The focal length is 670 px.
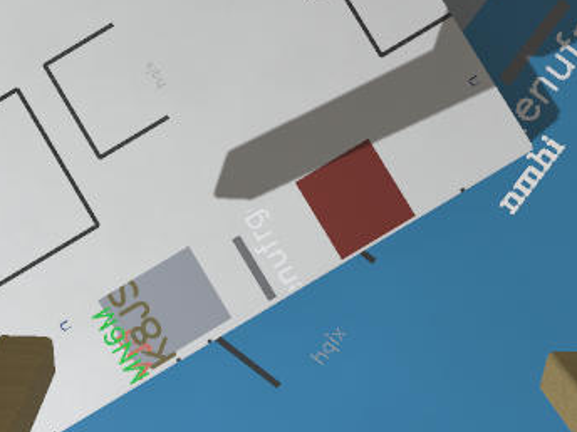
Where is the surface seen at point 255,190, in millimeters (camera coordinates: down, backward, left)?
(-7, -190, 9)

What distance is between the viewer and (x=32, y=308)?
0.600 feet

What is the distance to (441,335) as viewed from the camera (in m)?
0.206

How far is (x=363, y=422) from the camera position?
0.202m

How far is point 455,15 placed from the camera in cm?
21.2

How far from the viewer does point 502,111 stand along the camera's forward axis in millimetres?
197

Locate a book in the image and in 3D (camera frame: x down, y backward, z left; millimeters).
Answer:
[111,151], at (-18, -188, 50)

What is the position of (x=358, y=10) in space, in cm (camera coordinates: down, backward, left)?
(-5.8, -19.6, -1.9)

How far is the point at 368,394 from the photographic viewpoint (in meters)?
0.203

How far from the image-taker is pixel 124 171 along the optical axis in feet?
0.615

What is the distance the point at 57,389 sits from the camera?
7.17 inches
